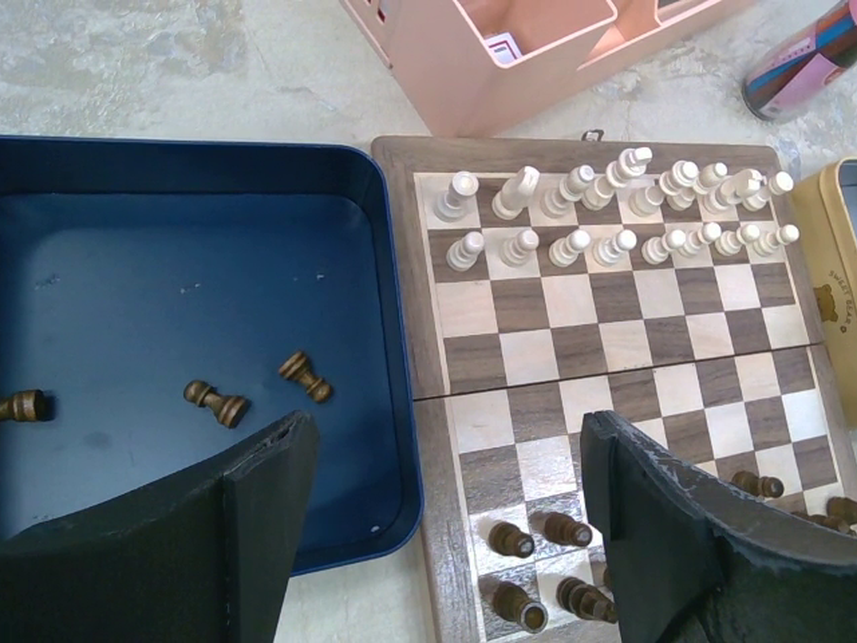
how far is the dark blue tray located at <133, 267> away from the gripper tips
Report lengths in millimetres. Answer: Roughly 214 millimetres.
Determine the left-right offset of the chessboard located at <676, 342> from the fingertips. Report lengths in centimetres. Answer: It's 12.1 centimetres right.
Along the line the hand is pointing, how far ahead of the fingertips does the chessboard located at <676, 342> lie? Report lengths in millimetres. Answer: Something like 143 millimetres.
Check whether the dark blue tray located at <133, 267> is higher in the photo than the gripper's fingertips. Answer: Yes.
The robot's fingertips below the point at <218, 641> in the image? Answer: No.
